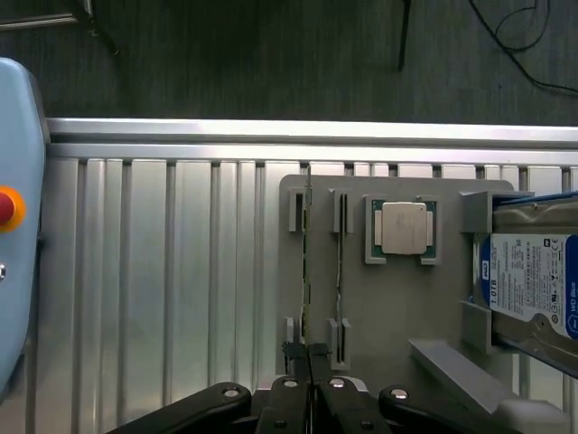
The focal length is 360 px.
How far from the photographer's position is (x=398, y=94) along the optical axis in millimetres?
1184

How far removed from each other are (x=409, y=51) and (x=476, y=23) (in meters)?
0.259

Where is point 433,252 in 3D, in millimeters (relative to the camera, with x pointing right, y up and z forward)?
(122, -27, 299)

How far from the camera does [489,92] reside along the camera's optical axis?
1197 millimetres

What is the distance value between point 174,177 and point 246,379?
0.190m

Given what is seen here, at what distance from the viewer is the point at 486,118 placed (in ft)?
3.904

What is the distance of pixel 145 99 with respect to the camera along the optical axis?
1.157m

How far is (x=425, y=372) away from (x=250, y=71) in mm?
1093

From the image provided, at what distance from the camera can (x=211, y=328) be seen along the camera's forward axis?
0.313 meters

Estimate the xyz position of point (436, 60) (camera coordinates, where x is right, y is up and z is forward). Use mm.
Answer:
(503, 546, 1197)

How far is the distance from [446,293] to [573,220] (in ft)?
0.419

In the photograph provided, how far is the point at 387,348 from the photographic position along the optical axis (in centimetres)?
30.6

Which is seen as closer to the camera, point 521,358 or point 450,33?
point 521,358

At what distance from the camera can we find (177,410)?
90mm

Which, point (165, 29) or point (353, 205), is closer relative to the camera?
point (353, 205)

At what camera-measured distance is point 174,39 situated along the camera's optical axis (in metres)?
1.170

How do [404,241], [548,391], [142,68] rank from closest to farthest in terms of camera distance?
[404,241] → [548,391] → [142,68]
